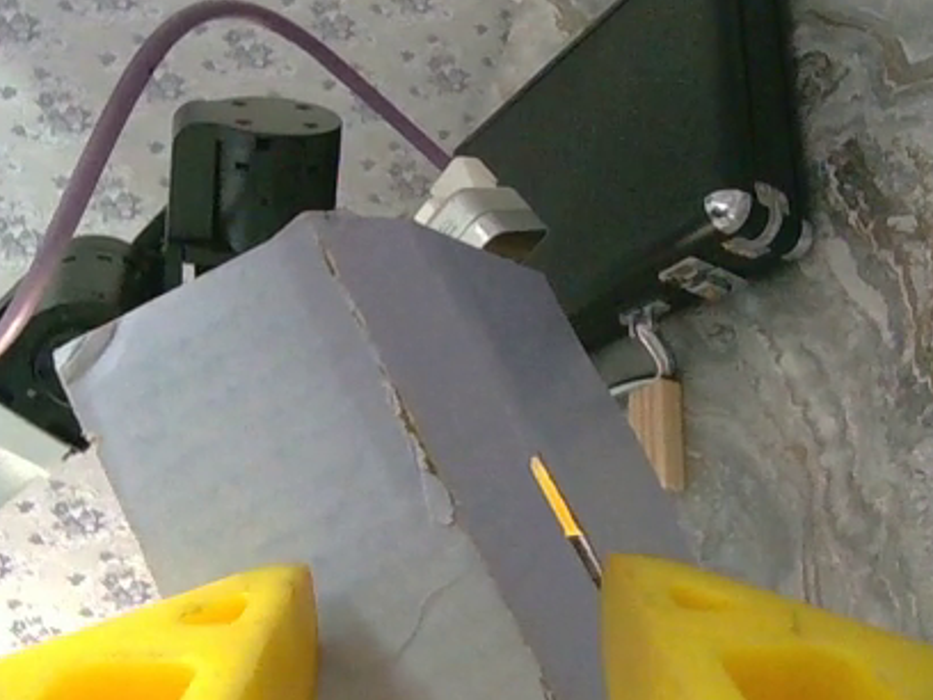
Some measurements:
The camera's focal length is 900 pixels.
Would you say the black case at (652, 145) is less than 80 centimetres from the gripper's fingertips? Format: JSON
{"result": true}

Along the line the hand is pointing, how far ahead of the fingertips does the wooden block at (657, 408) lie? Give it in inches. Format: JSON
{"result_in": 13.4}

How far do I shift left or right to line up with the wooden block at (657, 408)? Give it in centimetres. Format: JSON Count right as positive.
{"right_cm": 11.5}

